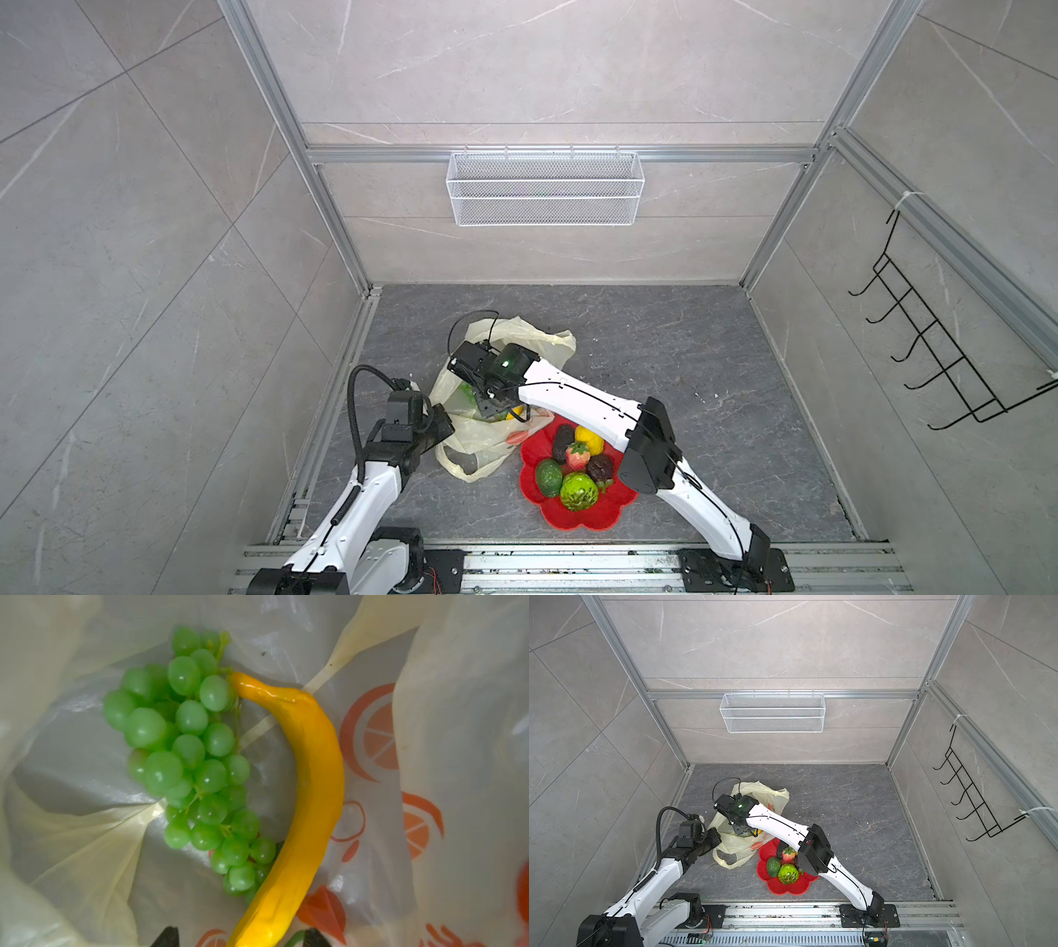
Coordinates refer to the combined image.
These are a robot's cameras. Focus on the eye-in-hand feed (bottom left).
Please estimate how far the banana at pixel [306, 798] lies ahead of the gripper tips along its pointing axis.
Approximately 8.1 cm.
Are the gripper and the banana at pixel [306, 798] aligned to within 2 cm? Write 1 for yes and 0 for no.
0
